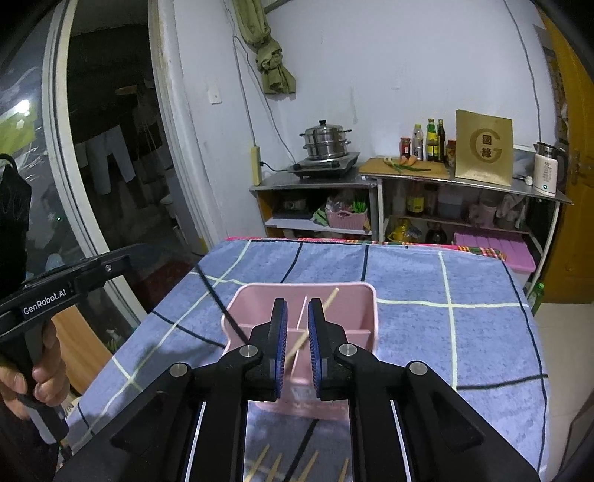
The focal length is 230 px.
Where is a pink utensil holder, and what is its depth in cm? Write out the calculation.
Position in the image: (343, 220)
Endpoints: (327, 220), (366, 220)
Size in the image = 366 - 327 = 39 px
Real size: about 21.1 cm
Depth = focal length * real size / size in the image = 230 * 21.1 / 39 = 124.4 cm
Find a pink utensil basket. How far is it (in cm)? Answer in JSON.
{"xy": [353, 308], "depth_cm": 23.6}
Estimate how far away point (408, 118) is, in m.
1.092
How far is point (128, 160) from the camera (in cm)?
189.8
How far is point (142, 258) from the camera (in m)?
0.148
